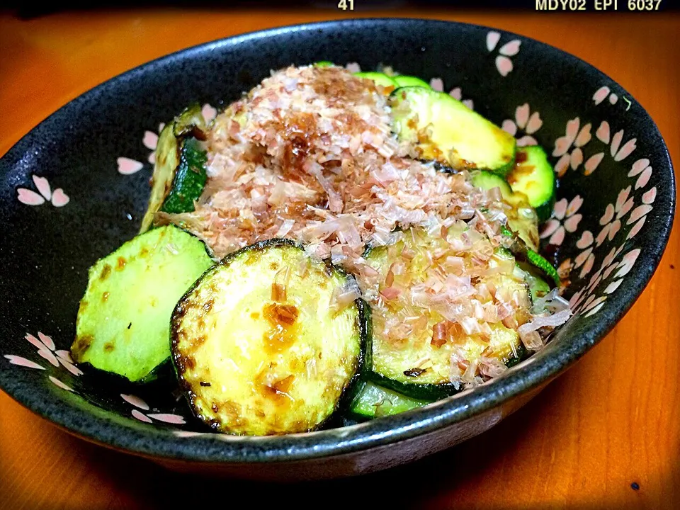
I'm curious how wide the sliced zucchini at 268,341 is. (in meters) -> 0.048m
